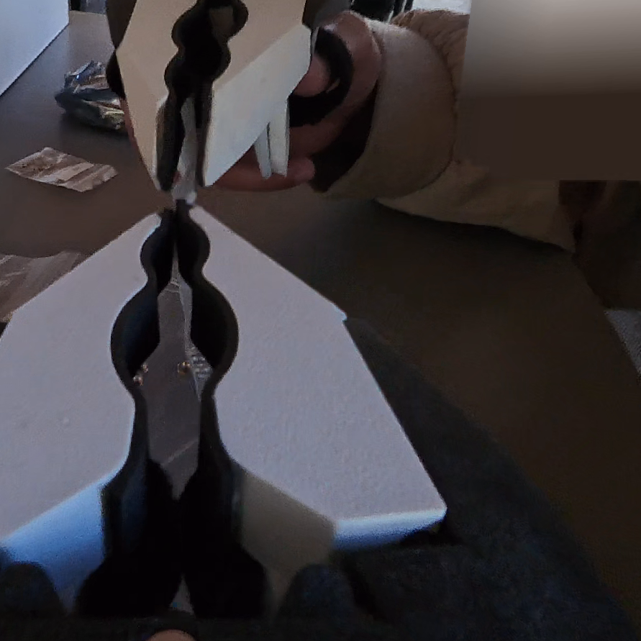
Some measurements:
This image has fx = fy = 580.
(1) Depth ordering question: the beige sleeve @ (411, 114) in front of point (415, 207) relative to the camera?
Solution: yep
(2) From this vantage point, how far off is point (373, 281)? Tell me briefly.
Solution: Point (373, 281) sits 324mm from the camera.
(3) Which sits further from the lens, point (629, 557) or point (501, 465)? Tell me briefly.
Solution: Between point (629, 557) and point (501, 465), the one that lies farther from the camera is point (629, 557).
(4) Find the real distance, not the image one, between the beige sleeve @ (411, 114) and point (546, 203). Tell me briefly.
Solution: The 3D distance between the beige sleeve @ (411, 114) and point (546, 203) comes to 104mm.
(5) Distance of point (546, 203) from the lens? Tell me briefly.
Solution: The camera is separated from point (546, 203) by 365mm.
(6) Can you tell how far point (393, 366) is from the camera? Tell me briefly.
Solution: From the lens, point (393, 366) is about 93mm away.
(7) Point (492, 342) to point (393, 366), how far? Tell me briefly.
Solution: The direct distance between point (492, 342) and point (393, 366) works out to 225mm.
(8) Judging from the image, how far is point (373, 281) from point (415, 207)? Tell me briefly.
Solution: The distance of point (373, 281) from point (415, 207) is about 73mm.
